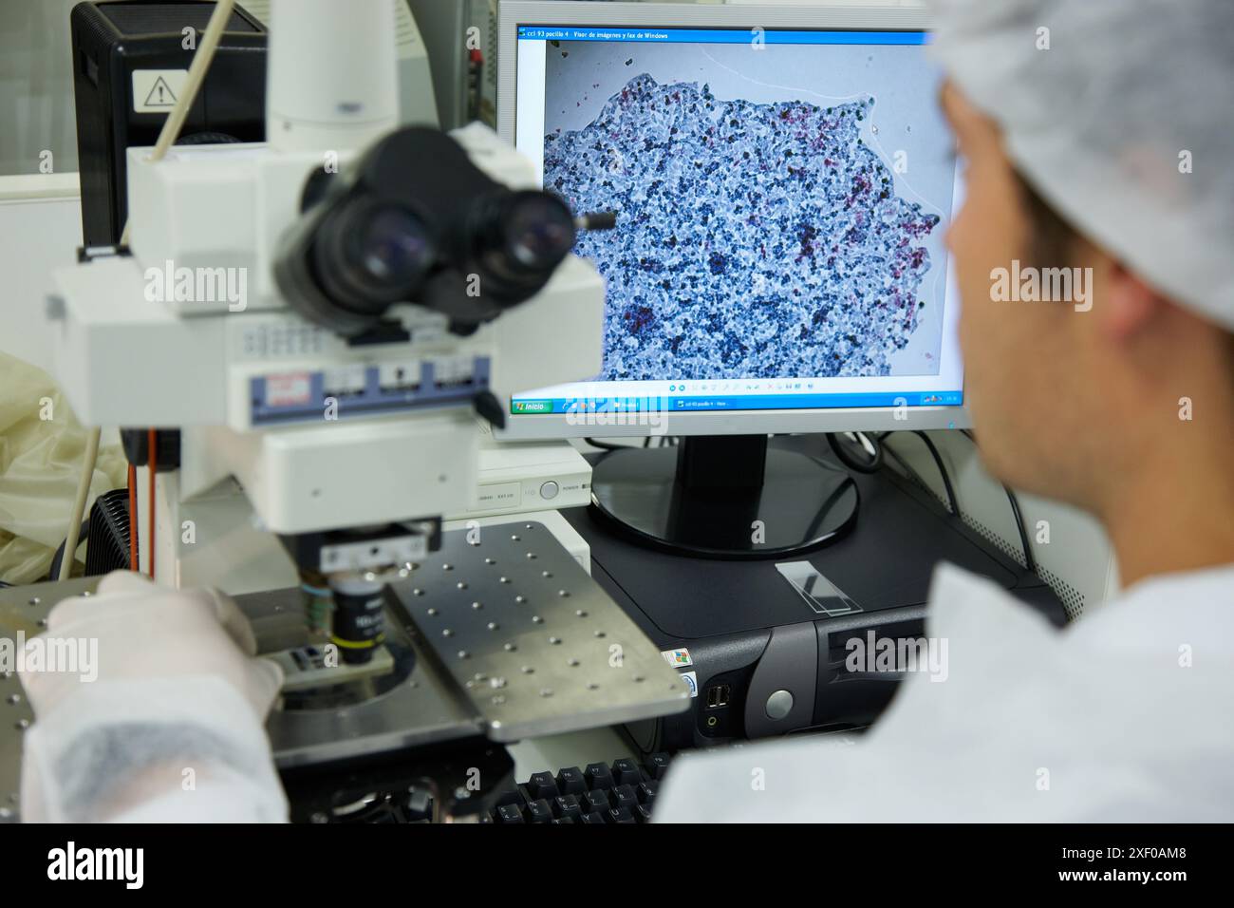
The white latex glove at (151,710) lies at a distance from the perforated metal stage plate at (534,636) of about 25 cm.
The monitor stand at (724,497) and the keyboard at (585,793) are 36 cm apart.
The white latex glove at (151,710) sits 109 cm from the camera.
